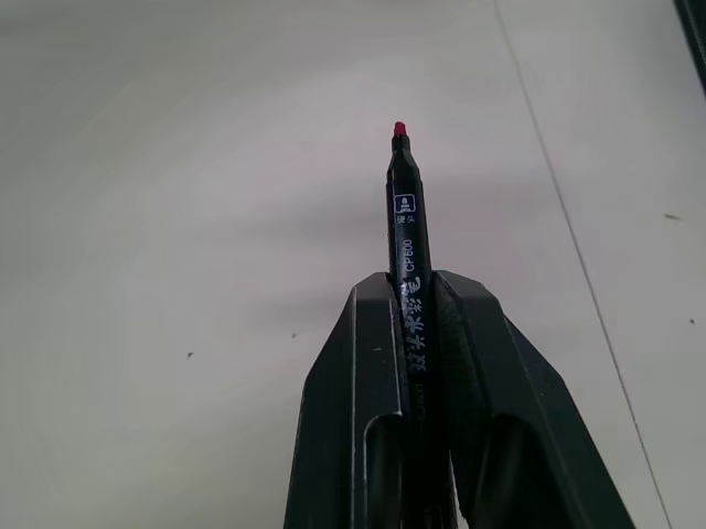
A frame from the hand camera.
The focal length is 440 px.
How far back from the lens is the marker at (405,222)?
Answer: Around 9.8 cm.
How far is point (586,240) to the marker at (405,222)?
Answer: Around 20.9 cm.
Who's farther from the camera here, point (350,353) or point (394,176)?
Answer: Point (394,176).
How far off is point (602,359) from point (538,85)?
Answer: Around 18.3 cm.
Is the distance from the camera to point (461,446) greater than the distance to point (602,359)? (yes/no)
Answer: No.
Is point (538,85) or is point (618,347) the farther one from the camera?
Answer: Point (538,85).
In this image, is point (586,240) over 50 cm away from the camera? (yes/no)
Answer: No.
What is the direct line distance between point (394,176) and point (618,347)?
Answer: Around 20.8 cm.
